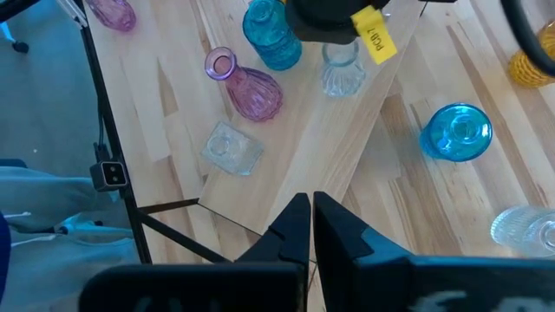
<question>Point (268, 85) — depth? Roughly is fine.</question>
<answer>370 mm</answer>
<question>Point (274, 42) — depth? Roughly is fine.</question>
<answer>340 mm</answer>
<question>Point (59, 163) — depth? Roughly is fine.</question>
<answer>1600 mm</answer>
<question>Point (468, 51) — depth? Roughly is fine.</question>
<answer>408 mm</answer>
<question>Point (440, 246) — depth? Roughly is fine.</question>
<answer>399 mm</answer>
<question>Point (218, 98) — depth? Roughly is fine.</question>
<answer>489 mm</answer>
